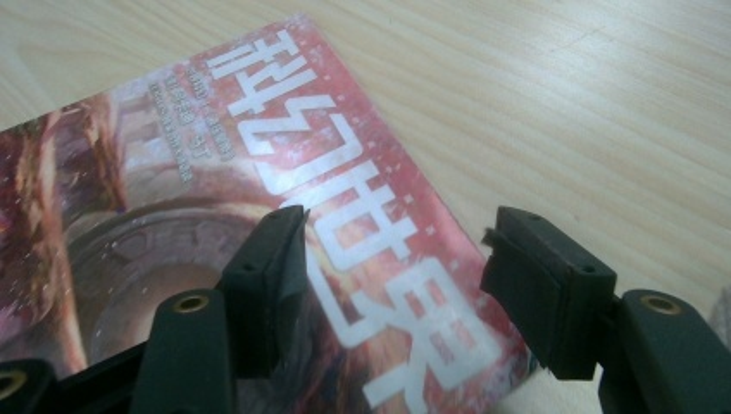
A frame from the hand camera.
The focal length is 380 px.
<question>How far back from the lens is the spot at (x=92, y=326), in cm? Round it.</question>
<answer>13</answer>
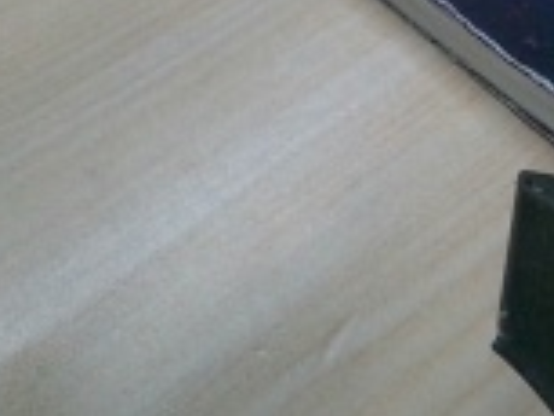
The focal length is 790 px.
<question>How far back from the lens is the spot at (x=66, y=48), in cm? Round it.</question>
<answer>15</answer>
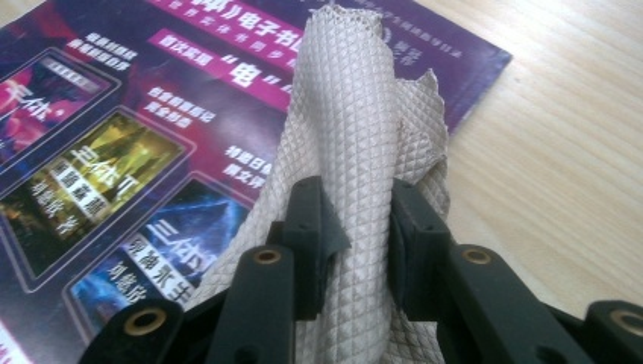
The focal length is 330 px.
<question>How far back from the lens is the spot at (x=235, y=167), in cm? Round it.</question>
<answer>12</answer>
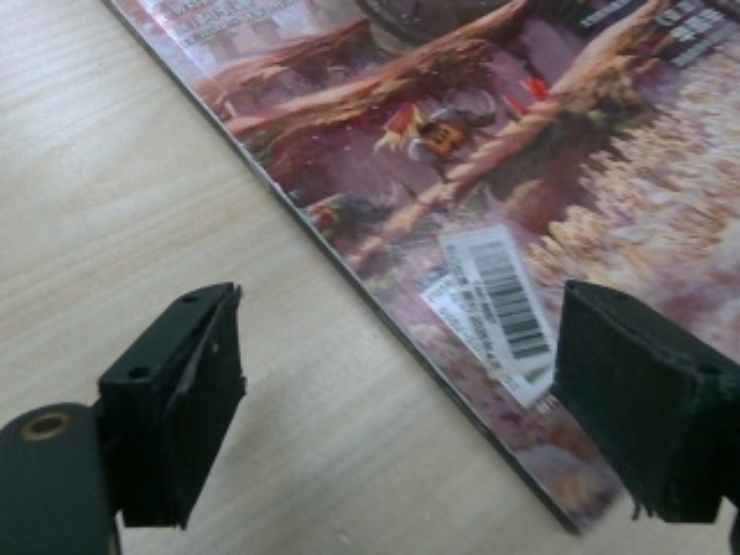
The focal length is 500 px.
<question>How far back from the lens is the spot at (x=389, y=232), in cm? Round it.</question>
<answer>14</answer>
